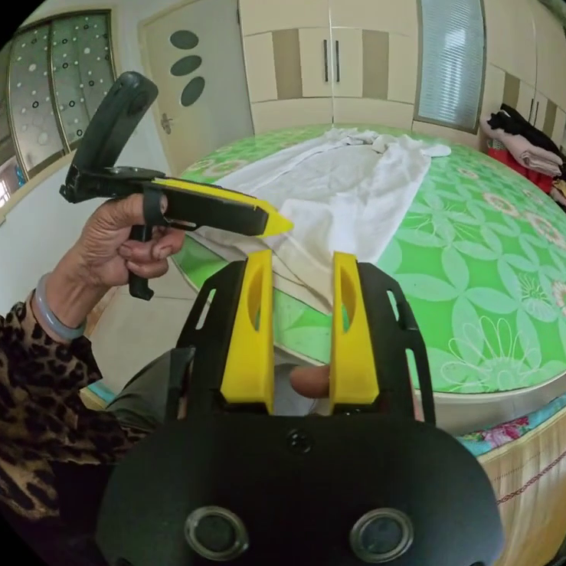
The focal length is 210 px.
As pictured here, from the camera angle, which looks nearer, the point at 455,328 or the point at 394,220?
the point at 455,328

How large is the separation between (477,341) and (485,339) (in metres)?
0.01

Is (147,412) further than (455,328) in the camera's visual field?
Yes

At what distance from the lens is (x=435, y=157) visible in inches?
18.97

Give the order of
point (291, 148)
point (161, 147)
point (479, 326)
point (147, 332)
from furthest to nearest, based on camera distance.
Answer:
point (161, 147), point (147, 332), point (291, 148), point (479, 326)

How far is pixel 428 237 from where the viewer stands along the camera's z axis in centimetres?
23.8

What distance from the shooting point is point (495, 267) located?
18.8cm

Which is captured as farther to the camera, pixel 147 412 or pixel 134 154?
pixel 134 154

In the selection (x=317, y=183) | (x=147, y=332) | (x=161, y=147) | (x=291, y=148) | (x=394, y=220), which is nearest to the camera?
(x=394, y=220)

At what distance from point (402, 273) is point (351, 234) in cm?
7.5

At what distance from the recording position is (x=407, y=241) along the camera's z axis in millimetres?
237

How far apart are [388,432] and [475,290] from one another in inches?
8.84

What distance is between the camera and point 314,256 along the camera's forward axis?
0.22 m

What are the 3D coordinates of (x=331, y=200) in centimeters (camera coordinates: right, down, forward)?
(6.6, -11.6, 28.2)

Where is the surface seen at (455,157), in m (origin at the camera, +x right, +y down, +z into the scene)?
(0.581, -0.435, 0.507)

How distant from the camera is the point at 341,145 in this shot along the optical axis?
534 millimetres

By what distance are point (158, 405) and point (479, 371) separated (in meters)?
0.61

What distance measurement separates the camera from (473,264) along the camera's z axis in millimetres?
198

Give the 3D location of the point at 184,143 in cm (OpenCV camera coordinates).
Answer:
(-106.5, -145.1, 186.9)

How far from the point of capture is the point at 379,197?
29.3 cm

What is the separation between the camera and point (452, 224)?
25.4cm

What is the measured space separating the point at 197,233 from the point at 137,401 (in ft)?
1.46

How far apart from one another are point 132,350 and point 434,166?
181.3cm
